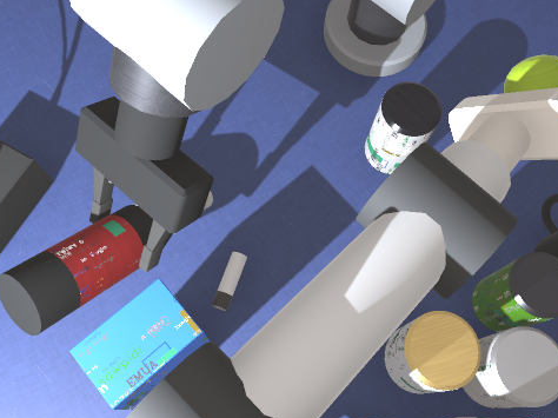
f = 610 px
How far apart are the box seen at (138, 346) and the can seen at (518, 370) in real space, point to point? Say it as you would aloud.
thirty-five centimetres
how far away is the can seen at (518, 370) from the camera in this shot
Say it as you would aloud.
fifty-nine centimetres
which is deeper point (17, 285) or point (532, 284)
point (532, 284)
